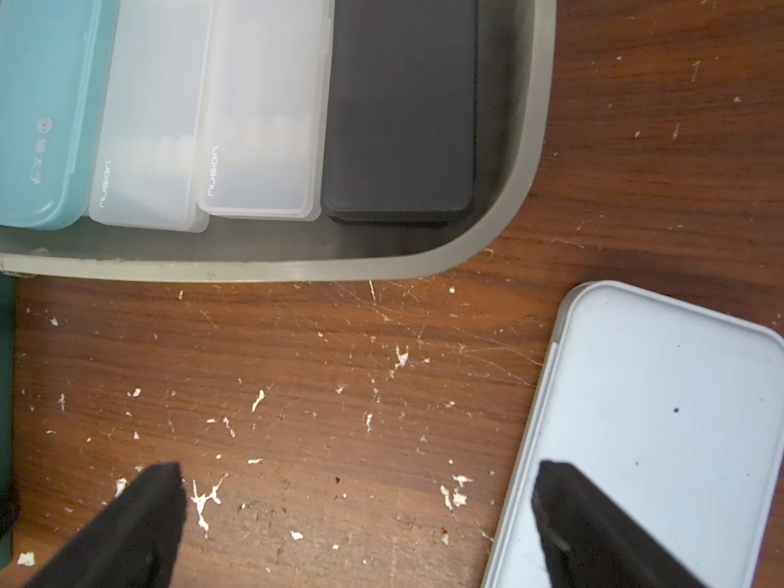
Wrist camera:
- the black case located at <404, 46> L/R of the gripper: right
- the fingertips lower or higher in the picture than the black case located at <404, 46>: lower
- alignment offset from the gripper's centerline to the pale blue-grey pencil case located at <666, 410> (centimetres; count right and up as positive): 13.9, -5.6
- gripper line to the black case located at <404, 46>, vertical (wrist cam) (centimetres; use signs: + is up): 6.9
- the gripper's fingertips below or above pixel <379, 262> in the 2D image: below
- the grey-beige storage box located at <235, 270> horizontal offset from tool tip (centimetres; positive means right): -4.6
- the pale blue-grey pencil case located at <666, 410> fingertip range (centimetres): 16.8
